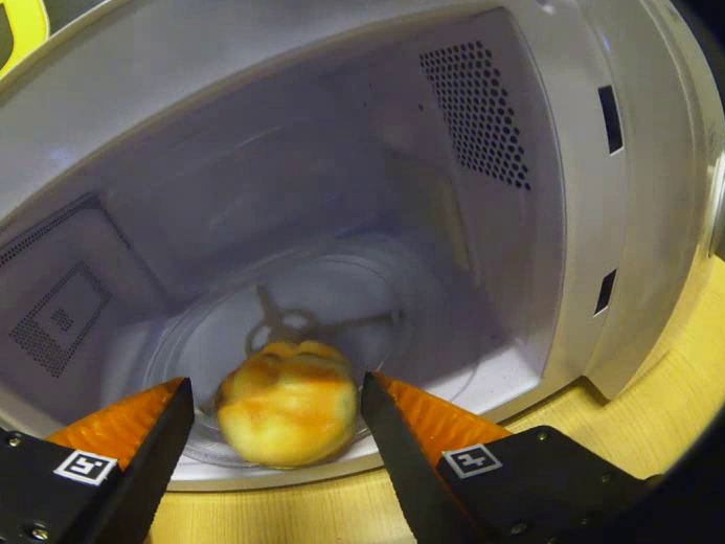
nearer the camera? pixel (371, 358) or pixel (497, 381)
Pixel (497, 381).
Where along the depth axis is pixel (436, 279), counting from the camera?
9.7 inches.
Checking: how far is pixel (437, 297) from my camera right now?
9.1 inches.
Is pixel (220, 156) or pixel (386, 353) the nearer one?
Pixel (386, 353).
